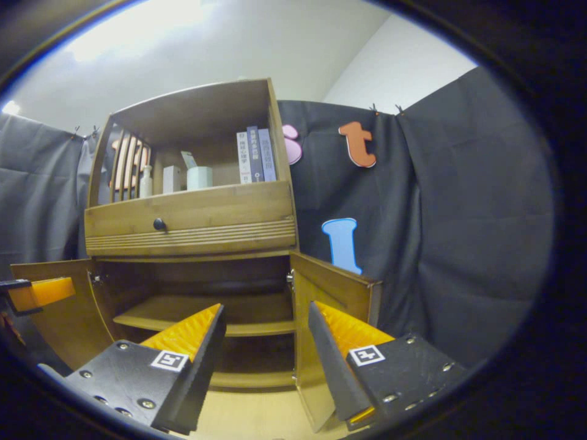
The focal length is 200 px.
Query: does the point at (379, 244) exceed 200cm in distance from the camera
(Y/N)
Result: N
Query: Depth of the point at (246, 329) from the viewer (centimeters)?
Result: 41.5
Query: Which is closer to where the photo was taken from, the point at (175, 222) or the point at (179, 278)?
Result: point at (175, 222)
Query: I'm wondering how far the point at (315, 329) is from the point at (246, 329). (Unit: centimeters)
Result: 38.6
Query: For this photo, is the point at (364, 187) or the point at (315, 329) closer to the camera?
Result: point at (315, 329)
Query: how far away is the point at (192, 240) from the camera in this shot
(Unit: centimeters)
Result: 36.2
